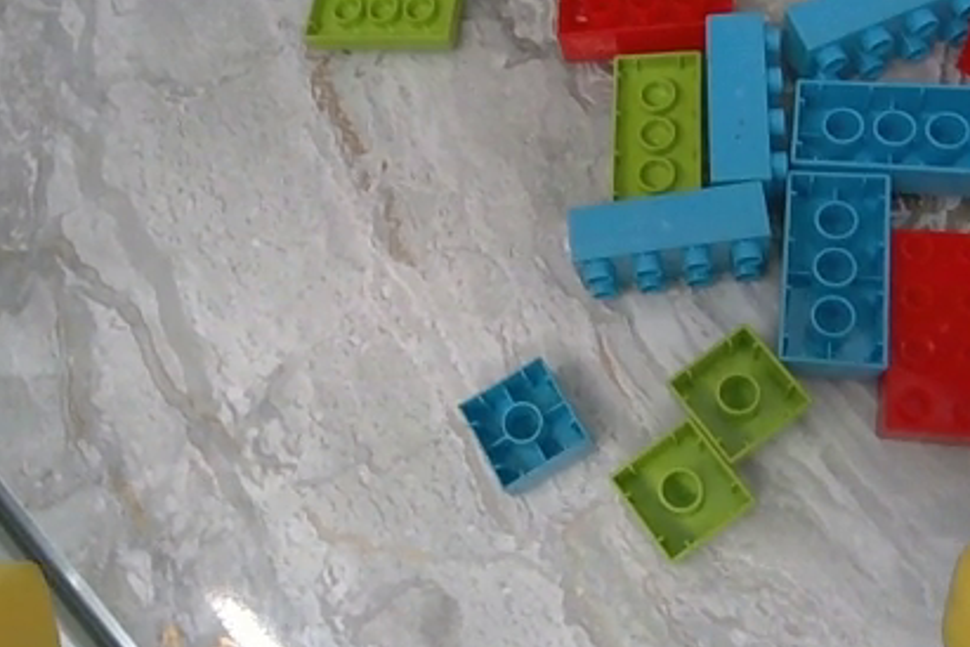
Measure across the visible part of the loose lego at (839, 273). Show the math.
Physical span ≈ 3.2 cm
Opposite edges: (783, 272), (889, 275)
Span in pixels = sqrt((889 - 783)^2 + (275 - 272)^2) = 106 px
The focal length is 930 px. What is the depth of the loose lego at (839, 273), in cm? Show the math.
Distance = focal length * physical span / span in pixels = 930 * 3.2 / 106 = 28.1 cm
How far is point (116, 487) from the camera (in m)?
0.345
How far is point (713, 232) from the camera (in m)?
0.292
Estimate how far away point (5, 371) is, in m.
0.376
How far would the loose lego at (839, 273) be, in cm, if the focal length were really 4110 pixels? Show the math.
Distance = focal length * physical span / span in pixels = 4110 * 3.2 / 106 = 124.1 cm
